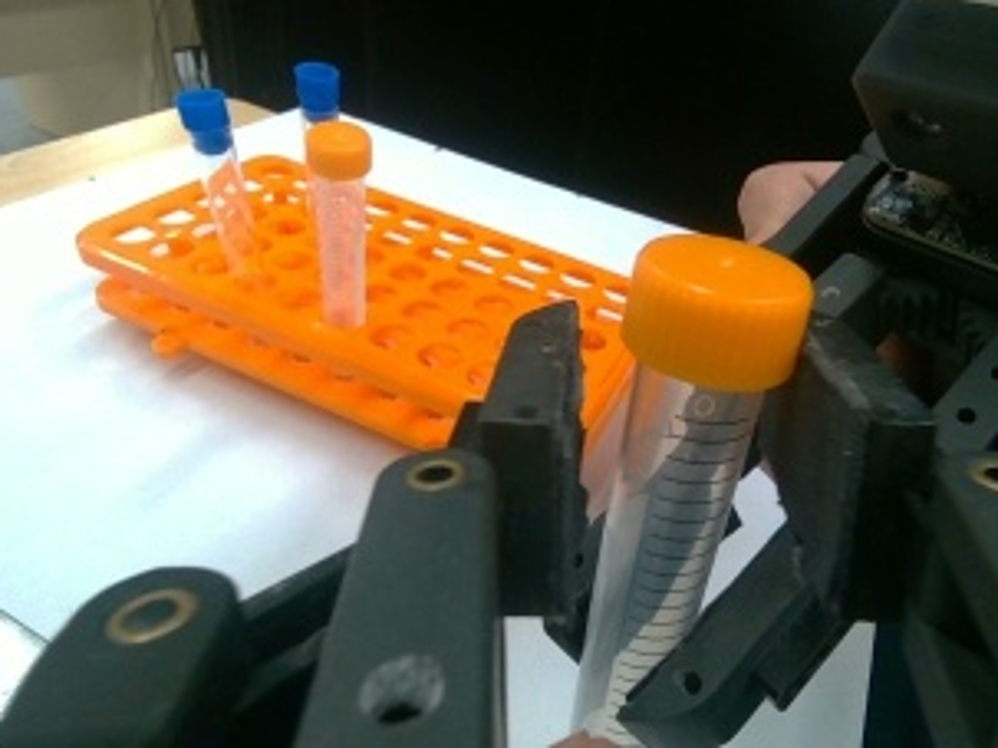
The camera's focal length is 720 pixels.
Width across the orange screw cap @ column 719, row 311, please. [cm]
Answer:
My estimate is 2.1 cm.
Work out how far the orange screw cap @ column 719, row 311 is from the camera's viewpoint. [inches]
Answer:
I'd say 3.1 in.
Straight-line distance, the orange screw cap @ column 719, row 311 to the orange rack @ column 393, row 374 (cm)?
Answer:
Around 21.5 cm, point to point.
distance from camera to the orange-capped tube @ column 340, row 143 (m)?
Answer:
Depth: 0.232 m.
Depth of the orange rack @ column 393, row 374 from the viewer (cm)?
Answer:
Its depth is about 27.3 cm.
